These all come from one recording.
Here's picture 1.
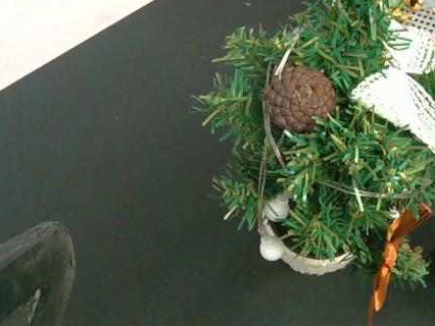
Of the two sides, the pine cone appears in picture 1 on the right.
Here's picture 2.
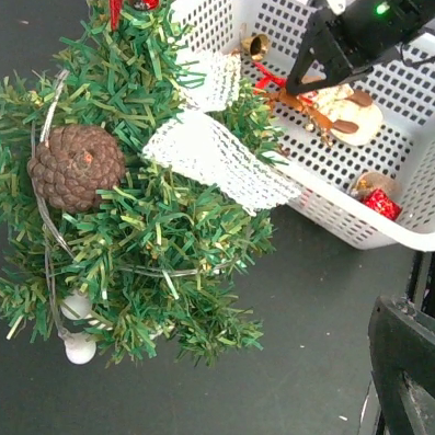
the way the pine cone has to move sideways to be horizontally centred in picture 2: right.
